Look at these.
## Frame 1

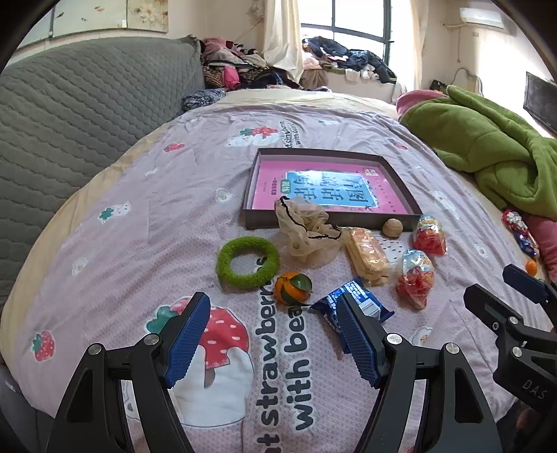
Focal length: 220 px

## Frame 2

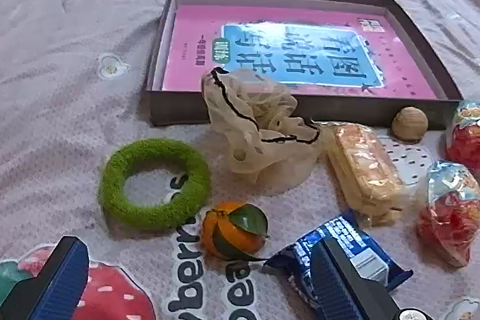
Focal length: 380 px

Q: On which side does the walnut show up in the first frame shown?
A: right
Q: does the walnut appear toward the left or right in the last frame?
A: right
